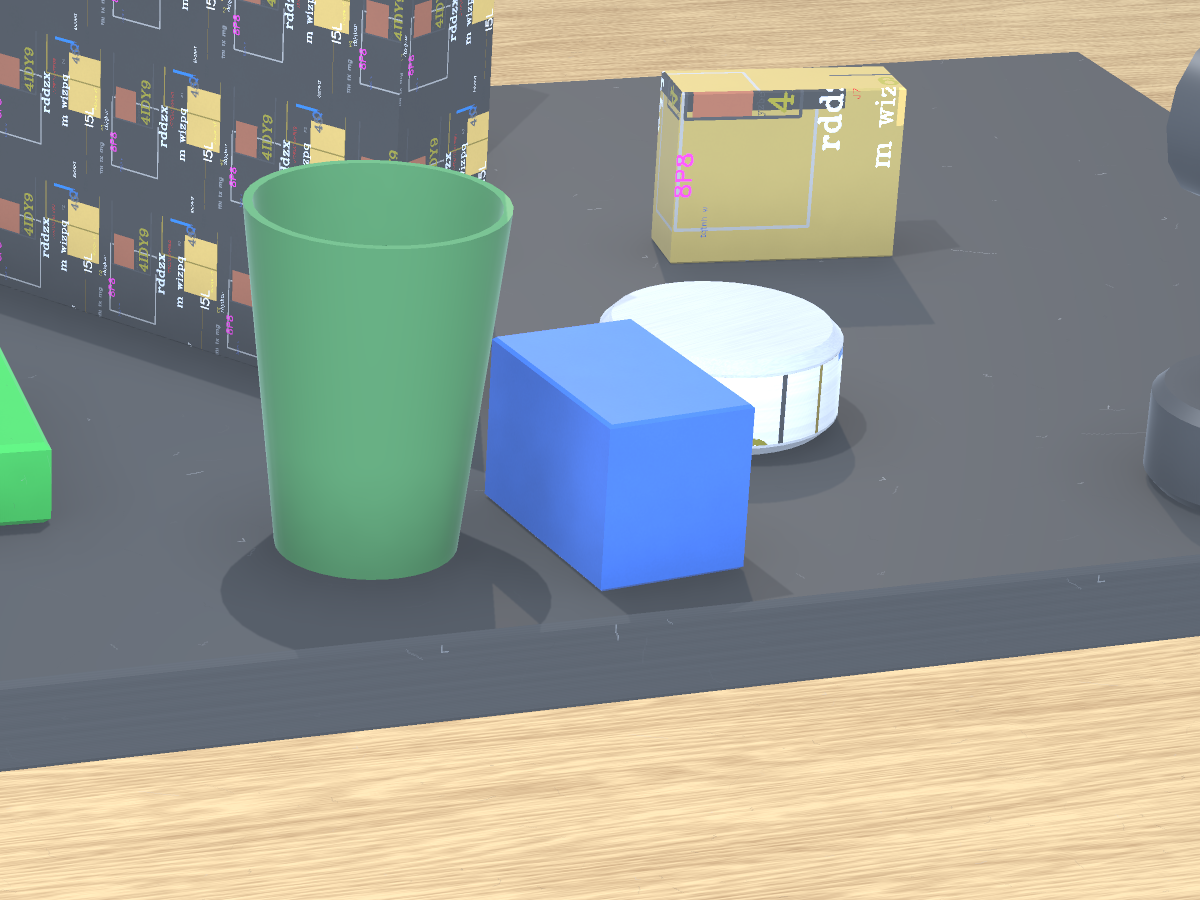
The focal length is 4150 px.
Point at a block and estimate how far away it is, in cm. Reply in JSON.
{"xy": [618, 453], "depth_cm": 128.8}
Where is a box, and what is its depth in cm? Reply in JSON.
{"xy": [777, 164], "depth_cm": 158.5}
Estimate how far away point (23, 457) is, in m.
1.32
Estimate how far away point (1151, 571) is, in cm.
135.2
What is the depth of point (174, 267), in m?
1.47
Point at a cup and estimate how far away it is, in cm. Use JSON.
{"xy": [372, 355], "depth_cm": 126.6}
